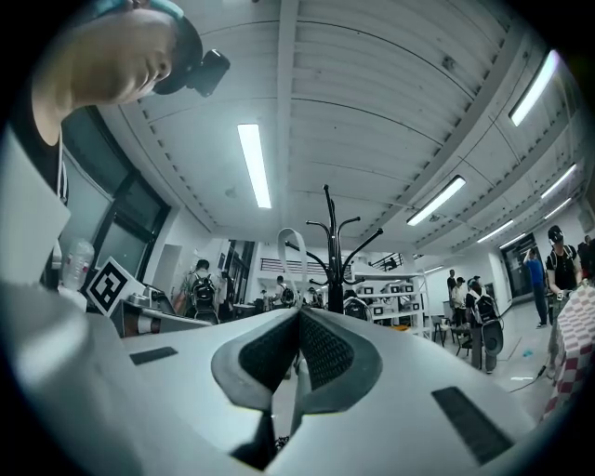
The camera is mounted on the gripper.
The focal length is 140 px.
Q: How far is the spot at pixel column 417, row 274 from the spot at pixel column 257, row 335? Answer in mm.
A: 3816 mm
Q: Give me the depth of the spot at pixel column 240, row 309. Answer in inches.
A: 147.6 in
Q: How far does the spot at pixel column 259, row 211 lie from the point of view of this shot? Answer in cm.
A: 266.8 cm
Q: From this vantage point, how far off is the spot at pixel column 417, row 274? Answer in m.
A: 2.623 m
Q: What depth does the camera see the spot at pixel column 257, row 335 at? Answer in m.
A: 0.066 m
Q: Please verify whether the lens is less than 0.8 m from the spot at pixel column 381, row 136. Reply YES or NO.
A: NO
